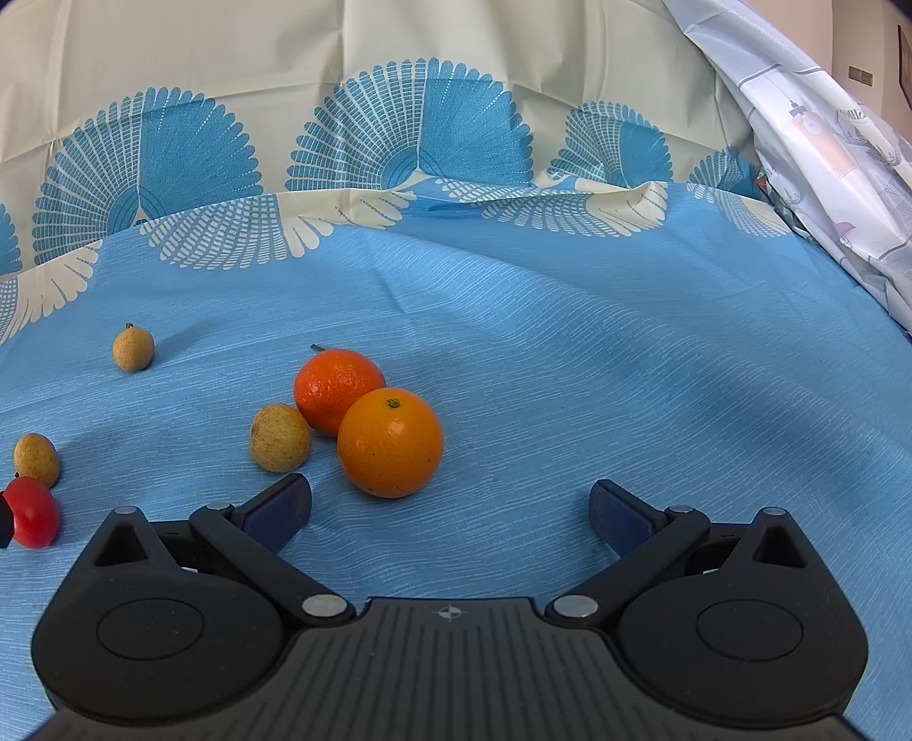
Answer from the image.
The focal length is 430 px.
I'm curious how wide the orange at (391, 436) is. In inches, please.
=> I'd put it at 1.4 in.
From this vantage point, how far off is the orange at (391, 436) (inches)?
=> 5.2 in or so.
